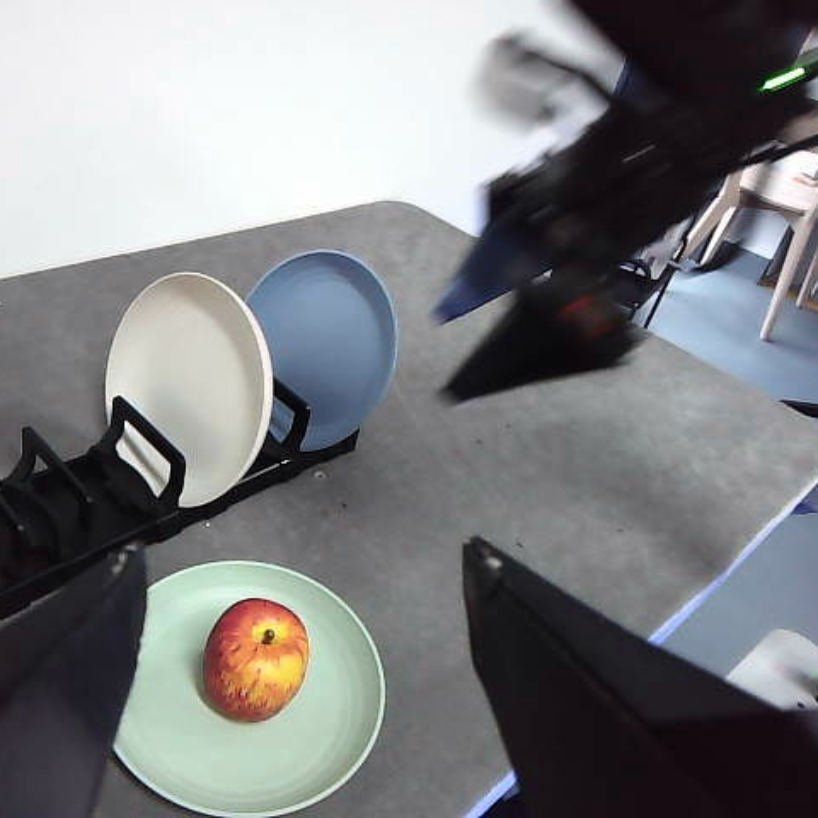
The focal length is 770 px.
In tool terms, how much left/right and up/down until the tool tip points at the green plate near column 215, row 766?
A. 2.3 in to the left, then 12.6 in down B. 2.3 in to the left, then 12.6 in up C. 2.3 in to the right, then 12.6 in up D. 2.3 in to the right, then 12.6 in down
A
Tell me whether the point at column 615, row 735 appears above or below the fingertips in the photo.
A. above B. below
B
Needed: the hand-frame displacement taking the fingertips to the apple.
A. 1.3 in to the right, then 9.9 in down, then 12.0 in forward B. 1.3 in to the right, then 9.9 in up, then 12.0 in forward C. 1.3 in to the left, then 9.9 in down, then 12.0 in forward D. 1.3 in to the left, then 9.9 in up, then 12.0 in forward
C
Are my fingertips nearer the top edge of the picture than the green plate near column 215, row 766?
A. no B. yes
B
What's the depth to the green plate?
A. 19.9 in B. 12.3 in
A
